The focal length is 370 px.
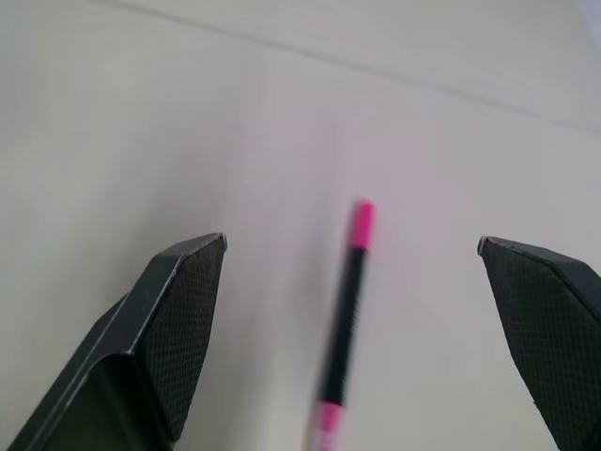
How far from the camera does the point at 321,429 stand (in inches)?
6.77

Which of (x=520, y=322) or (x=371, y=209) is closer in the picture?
(x=520, y=322)

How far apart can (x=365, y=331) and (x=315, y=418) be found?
5.1 cm

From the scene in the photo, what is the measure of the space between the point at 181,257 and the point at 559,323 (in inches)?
2.87

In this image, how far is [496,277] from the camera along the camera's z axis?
0.309 feet

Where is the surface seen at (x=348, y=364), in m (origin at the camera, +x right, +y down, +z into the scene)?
(0.027, 0.071, 0.189)

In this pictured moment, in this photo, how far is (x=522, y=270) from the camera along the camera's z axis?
8.0cm

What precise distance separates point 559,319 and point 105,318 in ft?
0.266

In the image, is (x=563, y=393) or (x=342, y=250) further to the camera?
(x=342, y=250)

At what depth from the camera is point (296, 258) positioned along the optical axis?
213 mm

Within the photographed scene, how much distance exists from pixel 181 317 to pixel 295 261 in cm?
14.3

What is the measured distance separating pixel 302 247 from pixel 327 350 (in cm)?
6.0

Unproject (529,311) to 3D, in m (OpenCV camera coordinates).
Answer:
(0.050, 0.018, 0.078)

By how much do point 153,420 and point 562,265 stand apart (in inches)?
3.18

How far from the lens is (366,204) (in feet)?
0.784

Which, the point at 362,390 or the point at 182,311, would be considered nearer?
the point at 182,311

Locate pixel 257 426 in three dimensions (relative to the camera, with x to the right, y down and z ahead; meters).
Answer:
(-0.017, 0.090, 0.165)

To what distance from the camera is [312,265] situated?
21.3cm

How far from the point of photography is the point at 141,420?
6.2cm

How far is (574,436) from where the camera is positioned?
0.212 feet

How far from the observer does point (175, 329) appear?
0.222 ft
